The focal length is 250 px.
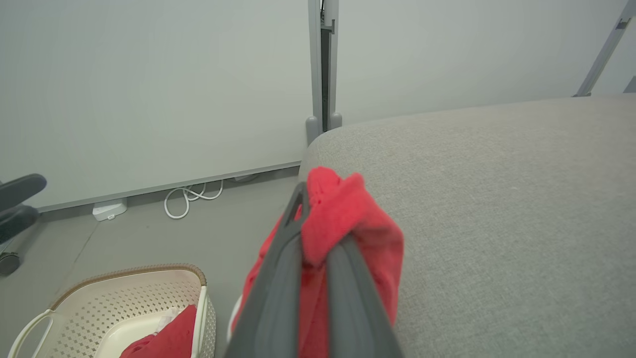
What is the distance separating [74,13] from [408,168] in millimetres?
739

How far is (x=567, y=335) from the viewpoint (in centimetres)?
17.5

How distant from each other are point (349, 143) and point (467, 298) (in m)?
0.28

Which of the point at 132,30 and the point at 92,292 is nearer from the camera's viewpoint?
the point at 92,292

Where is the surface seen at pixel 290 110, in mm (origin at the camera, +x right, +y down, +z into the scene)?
(-77, -202, 735)

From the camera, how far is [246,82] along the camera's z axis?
65.4 cm

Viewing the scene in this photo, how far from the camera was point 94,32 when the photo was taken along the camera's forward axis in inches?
19.89

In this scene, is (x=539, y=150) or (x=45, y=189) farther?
(x=45, y=189)

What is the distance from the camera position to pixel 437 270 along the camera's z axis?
22.8 cm

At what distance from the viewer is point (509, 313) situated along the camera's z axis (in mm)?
193

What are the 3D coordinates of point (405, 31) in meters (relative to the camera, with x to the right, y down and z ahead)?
(0.250, -0.409, 0.665)

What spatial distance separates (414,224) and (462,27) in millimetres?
728

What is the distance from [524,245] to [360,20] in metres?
0.63

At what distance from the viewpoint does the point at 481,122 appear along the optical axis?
440 mm

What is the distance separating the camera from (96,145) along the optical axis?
2.141ft

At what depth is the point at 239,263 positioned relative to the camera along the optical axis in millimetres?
644

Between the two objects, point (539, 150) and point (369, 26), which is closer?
point (539, 150)
